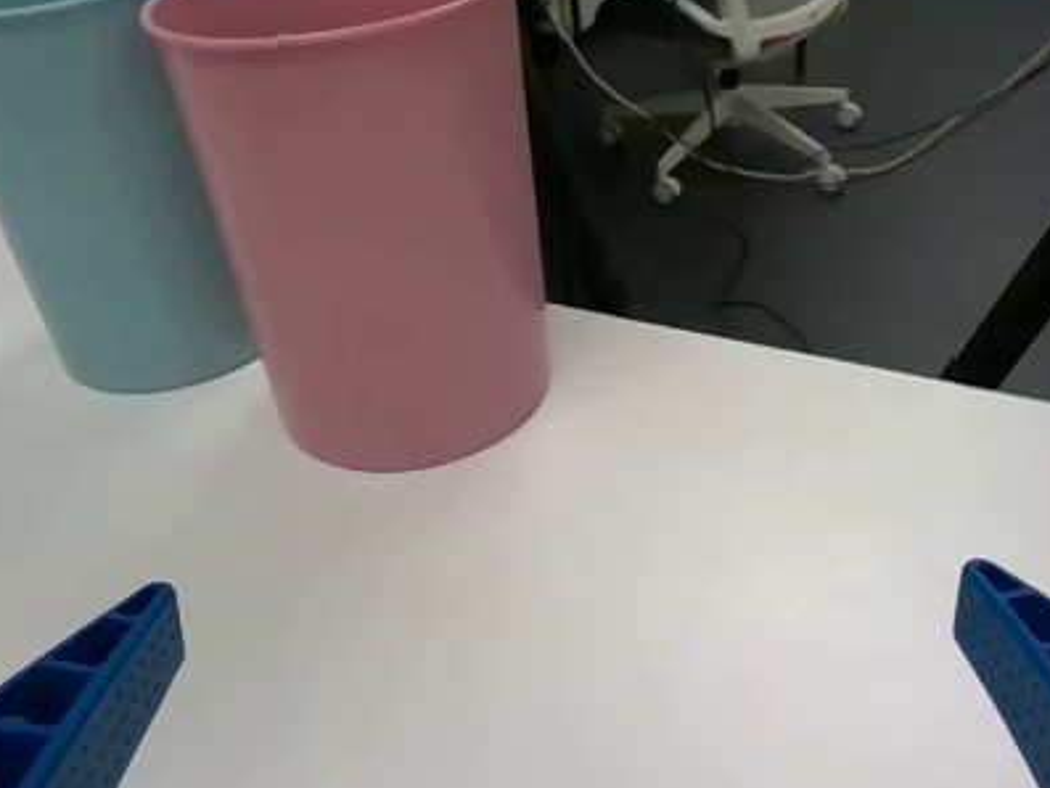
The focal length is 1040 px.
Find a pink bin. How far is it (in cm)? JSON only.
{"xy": [363, 157], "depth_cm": 41.9}
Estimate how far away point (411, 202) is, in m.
0.436
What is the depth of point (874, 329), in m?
2.042
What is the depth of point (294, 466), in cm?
52.1
